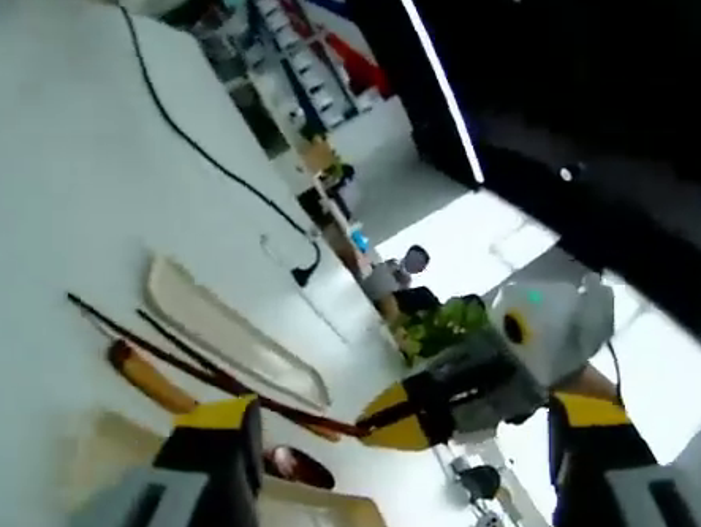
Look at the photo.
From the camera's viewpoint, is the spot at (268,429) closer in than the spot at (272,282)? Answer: yes
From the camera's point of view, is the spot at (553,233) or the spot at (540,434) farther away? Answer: Seen from the camera, of the spot at (540,434) and the spot at (553,233) the further one is the spot at (553,233).
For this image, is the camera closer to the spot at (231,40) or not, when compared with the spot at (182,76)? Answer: no
